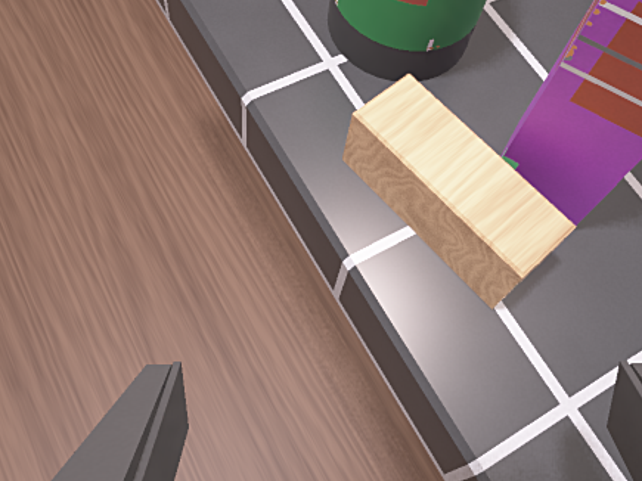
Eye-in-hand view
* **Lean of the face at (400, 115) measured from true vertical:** 90 degrees
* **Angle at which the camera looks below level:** 66 degrees
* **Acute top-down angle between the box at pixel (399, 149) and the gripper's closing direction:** 48 degrees
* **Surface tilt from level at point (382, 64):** 90 degrees
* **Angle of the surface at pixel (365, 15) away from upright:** 0 degrees
